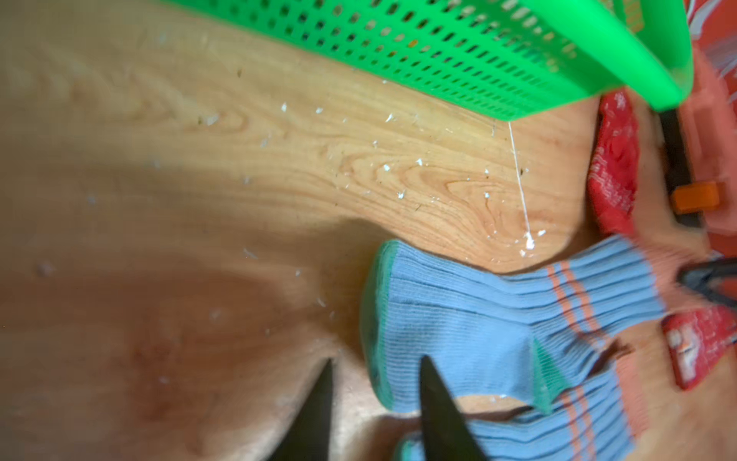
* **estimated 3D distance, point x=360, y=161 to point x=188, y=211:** 8.5 cm.
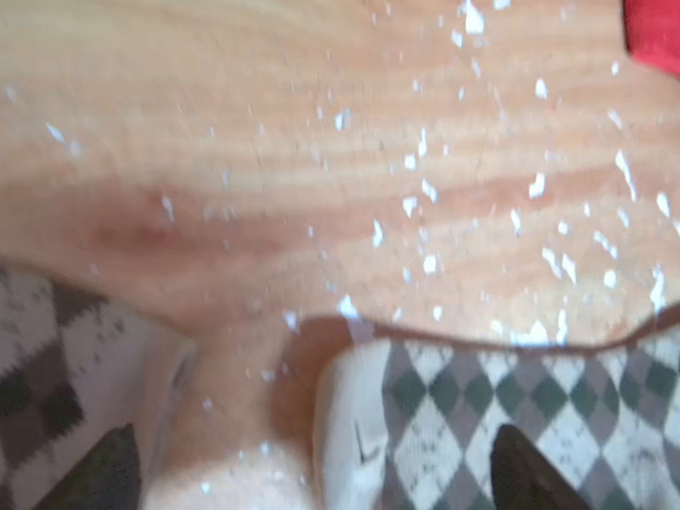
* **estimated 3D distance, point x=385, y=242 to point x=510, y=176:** 6.5 cm.
